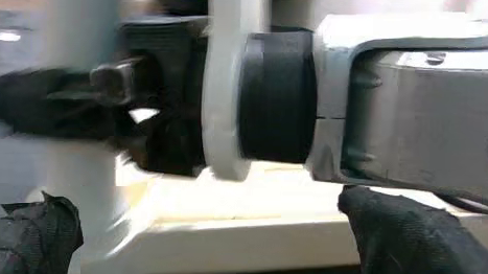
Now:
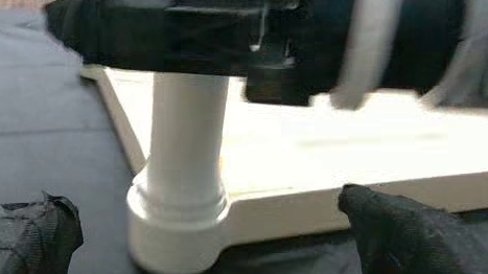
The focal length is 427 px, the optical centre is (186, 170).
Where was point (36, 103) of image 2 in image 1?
hidden
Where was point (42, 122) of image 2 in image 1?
hidden
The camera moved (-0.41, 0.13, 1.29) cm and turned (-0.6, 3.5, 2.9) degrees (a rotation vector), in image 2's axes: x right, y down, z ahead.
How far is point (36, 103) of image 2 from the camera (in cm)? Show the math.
Match in image 1: hidden, so can't triangulate
Estimated depth ≈ 40.0 cm
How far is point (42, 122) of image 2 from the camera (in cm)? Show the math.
Match in image 1: hidden, so can't triangulate
Estimated depth ≈ 36.5 cm
